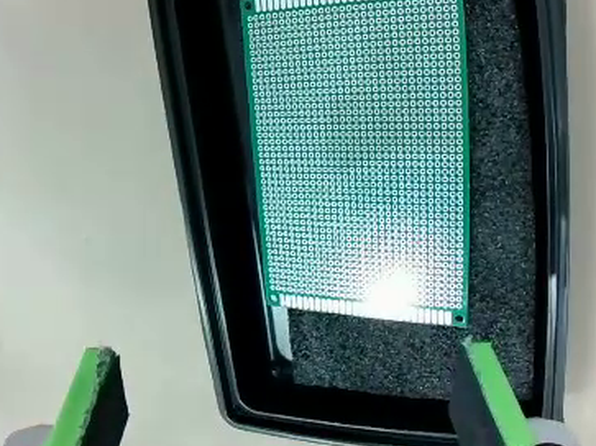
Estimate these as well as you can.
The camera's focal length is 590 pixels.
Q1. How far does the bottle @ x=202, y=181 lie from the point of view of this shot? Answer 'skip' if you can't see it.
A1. skip

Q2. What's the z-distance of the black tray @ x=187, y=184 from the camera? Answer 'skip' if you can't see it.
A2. 21.2 centimetres

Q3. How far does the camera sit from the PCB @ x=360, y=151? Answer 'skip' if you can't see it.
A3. 20.5 centimetres

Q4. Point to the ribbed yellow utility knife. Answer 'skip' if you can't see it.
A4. skip

